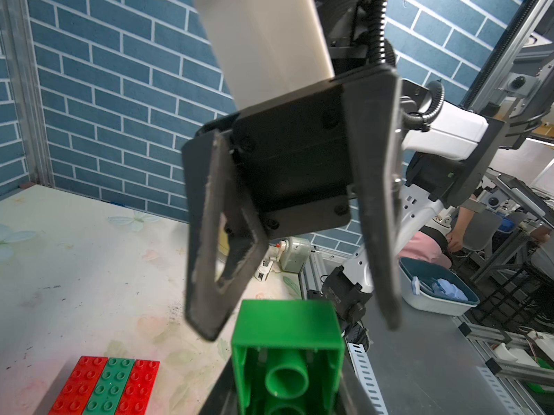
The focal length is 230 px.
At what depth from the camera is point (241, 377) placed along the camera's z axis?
0.207 ft

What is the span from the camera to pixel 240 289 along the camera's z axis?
106 millimetres

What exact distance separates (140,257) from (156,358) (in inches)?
8.92

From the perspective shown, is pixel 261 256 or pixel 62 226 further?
pixel 62 226

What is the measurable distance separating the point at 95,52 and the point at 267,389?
70.6 cm

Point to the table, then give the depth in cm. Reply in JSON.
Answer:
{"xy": [66, 269], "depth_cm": 43.9}

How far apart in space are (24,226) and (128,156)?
0.250m

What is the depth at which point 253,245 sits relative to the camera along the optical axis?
0.125 m

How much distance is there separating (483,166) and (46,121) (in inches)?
35.58

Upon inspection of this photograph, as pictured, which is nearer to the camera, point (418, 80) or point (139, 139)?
point (418, 80)

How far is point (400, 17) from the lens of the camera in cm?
51.6

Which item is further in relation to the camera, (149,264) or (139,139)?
(139,139)

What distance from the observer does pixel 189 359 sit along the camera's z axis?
0.373 metres

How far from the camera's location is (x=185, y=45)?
1.755 feet

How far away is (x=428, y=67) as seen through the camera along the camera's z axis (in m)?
0.560

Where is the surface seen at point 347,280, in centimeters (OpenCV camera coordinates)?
(13.8, 13.4, 44.3)

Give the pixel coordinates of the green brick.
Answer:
(286, 359)

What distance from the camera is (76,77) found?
1.808 feet

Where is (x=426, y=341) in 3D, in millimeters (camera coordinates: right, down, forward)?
(389, 325, 573)
